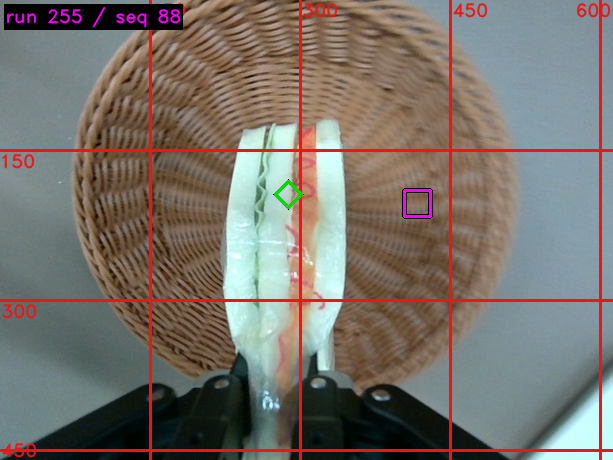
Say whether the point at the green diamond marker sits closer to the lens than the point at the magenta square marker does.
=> yes
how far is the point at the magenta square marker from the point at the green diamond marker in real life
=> approx. 6.1 inches
